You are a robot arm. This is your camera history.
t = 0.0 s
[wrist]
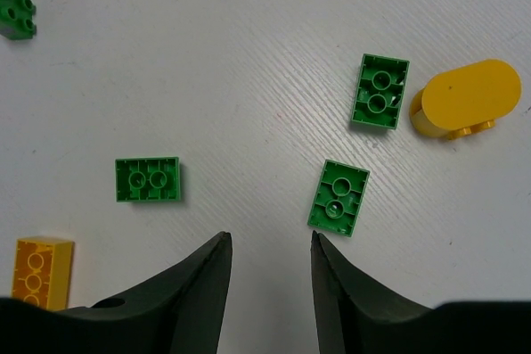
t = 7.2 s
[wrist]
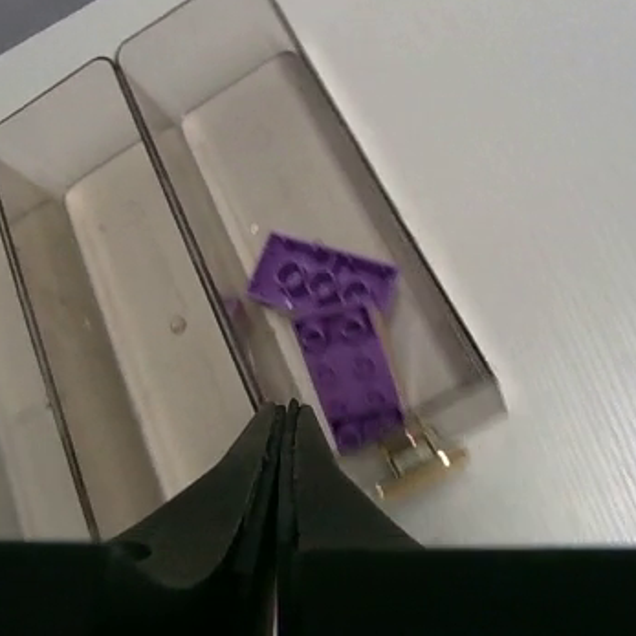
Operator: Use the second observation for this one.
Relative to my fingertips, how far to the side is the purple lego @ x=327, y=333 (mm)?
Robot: 9 millimetres to the right
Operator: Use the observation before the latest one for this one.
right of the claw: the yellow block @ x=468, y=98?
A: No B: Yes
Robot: B
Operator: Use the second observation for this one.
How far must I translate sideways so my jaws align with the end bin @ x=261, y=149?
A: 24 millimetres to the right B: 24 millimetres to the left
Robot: B
